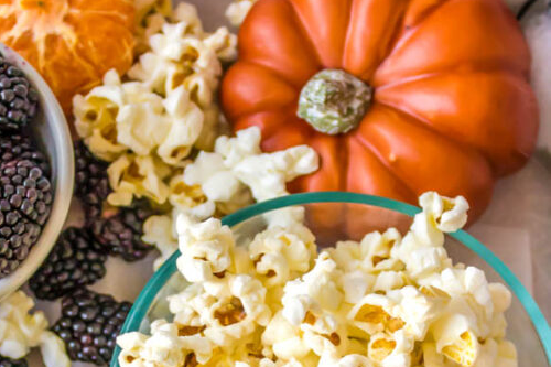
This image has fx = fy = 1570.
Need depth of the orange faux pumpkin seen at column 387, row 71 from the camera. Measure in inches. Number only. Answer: 18.4
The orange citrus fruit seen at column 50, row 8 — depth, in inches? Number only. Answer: 18.2
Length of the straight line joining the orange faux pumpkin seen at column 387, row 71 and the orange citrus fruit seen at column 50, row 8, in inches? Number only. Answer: 4.0
